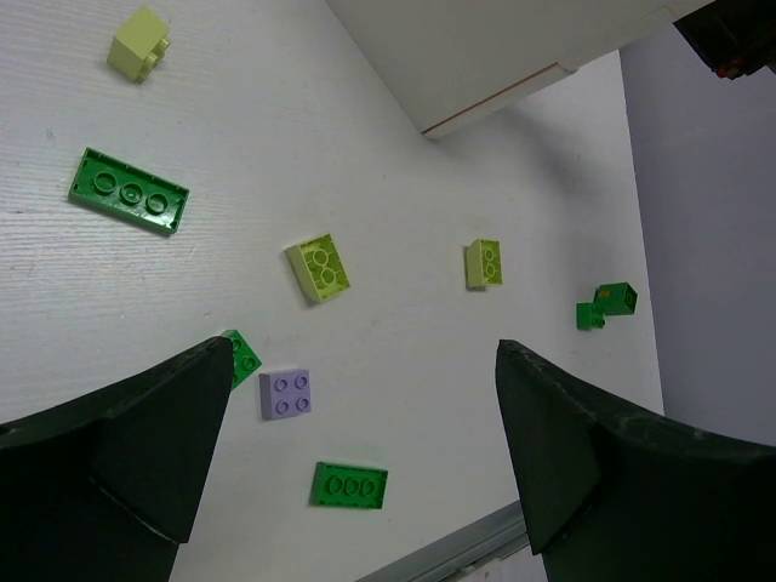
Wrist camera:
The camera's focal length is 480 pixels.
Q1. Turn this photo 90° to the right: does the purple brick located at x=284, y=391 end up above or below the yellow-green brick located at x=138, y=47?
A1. below

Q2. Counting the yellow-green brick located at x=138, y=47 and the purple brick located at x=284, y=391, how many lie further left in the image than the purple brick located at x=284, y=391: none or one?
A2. one

